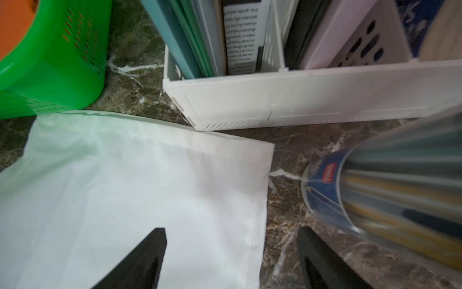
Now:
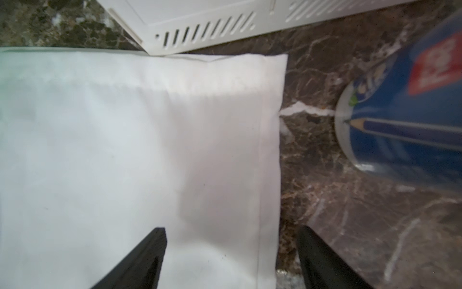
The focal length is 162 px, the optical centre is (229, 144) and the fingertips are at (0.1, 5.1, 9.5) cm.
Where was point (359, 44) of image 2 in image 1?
[317, 140]
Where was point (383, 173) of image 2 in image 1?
[328, 220]
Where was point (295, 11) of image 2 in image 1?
[280, 121]
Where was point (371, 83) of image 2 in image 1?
[321, 166]
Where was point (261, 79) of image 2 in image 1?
[259, 155]
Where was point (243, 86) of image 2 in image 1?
[248, 156]
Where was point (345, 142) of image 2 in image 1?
[305, 198]
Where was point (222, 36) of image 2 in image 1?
[239, 126]
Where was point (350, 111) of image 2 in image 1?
[308, 180]
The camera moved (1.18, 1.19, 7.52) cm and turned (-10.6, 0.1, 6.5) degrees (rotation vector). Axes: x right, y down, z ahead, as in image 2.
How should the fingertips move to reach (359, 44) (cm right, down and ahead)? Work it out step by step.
In image 1: (317, 140)
Lens distortion: small, but non-square pixels can throw off triangulation
Estimated depth ≈ 10.7 cm
Right of the camera ≈ 8.7 cm
Down from the camera ≈ -6.2 cm
From the fingertips = (right, down, depth) - fingertips = (8.7, -6.2, 10.7) - (0.1, 5.1, 9.5) = (8.6, -11.3, 1.2) cm
Would the fingertips close on that exact spot? no
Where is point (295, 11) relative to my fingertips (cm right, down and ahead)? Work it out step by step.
In image 1: (280, 121)
Lens distortion: small
Without the rotation = (280, 121) rotated by (10.6, -0.1, -6.5) degrees = (277, 83)
Parallax in y = 83 - 11 = 72 px
Pixels from centre = 83 - 144 = -61 px
Depth = (focal length * move down - pixels from centre * move ahead) / parallax = (162 * 1.19 - (-61) * 7.52) / 72 = (192.78 - (-458.72)) / 72 = 651.5 / 72 = 9.0 cm
Right of the camera ≈ 3.7 cm
Down from the camera ≈ -7.0 cm
From the fingertips = (right, down, depth) - fingertips = (3.7, -7.0, 9.0) - (0.1, 5.1, 9.5) = (3.6, -12.1, -0.5) cm
Would the fingertips close on that exact spot? no
